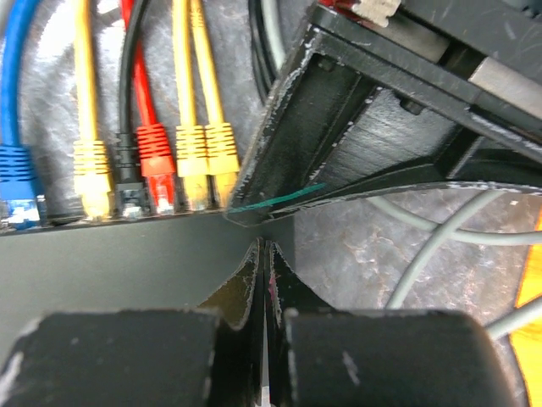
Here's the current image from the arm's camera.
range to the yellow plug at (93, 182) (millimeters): 139
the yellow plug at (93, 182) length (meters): 0.034
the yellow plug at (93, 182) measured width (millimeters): 15
